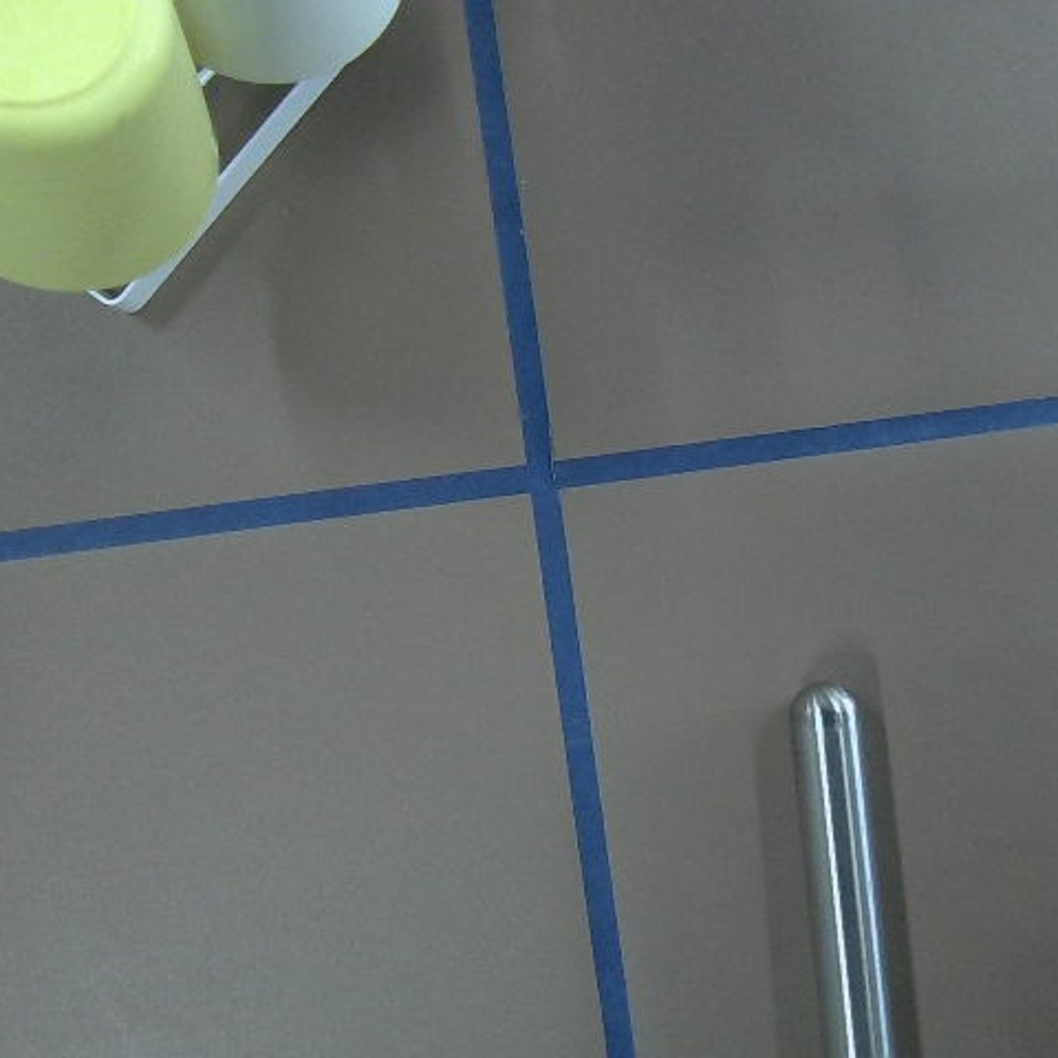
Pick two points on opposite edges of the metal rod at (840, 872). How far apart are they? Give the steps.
Real span ≈ 2.3 cm
Edges: (810, 876), (875, 869)
Apparent span = √((875 − 810)² + (876 − 869)²) = 65 px
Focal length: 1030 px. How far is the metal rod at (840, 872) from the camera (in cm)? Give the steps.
Distance = focal length × real span ÷ apparent span = 1030 × 2.3 ÷ 65 = 36.4 cm
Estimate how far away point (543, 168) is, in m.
0.349
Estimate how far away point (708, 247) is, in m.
0.354
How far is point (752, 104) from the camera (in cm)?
35.3
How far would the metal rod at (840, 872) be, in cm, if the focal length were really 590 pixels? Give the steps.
Distance = focal length × real span ÷ apparent span = 590 × 2.3 ÷ 65 = 20.9 cm
